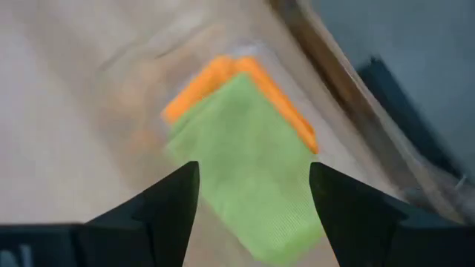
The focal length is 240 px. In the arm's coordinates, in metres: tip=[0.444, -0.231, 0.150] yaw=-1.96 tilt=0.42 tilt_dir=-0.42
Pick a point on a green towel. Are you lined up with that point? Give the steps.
Green towel: at (249, 160)
Going straight down, the gripper lands at: (248, 162)
Gap right in the image ~ 0.001 m
Gap up in the image ~ 0.001 m
Image right, in the arm's axes = (cos(yaw), sin(yaw)) = (cos(-1.96), sin(-1.96)) = (-0.379, -0.925)
Image up, in the arm's axes = (-sin(yaw), cos(yaw)) = (0.925, -0.379)
Move = gap right * image right + gap up * image up = 0.001 * (-0.379, -0.925) + 0.001 * (0.925, -0.379) = (0.001, -0.001) m
New position = tip + move = (0.444, -0.231) + (0.001, -0.001) = (0.445, -0.232) m
Distance to move = sqrt(0.001**2 + (-0.001)**2) = 0.001 m
Lined up (within 0.02 m)? 0.001 < 0.02, so yes
